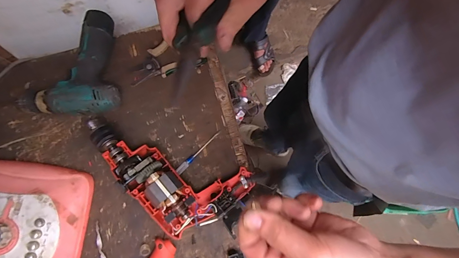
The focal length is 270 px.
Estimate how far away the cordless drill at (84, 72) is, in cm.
52.8
